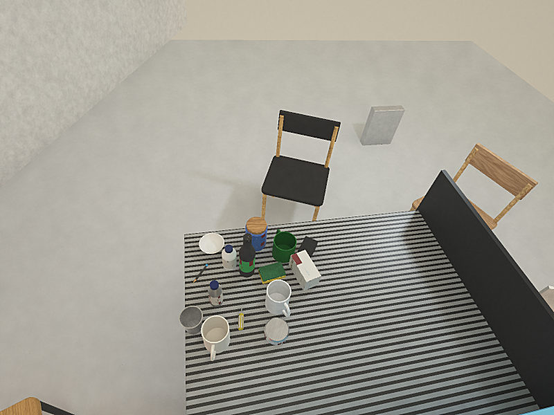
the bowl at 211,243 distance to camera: 133 centimeters
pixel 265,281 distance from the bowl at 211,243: 29 centimeters
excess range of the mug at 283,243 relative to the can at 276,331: 27 centimeters
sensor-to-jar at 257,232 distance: 123 centimeters
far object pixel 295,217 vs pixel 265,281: Pixel 295,217
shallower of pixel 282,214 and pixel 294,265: Pixel 294,265
